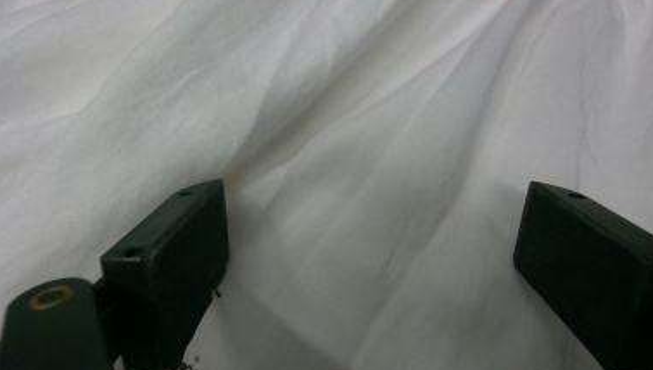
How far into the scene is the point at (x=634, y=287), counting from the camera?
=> 6.5 cm
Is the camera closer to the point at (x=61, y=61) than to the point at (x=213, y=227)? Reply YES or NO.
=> NO
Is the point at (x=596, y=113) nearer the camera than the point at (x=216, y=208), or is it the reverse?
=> the point at (x=216, y=208)
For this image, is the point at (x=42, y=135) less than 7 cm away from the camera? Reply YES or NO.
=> NO
